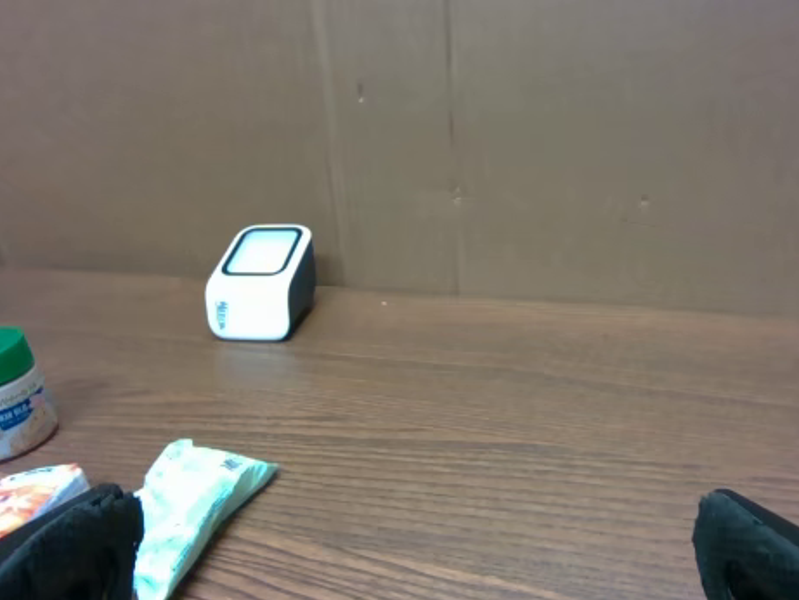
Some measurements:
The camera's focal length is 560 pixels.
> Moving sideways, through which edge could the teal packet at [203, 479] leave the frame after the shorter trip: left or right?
left
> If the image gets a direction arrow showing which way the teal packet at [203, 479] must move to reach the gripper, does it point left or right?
right
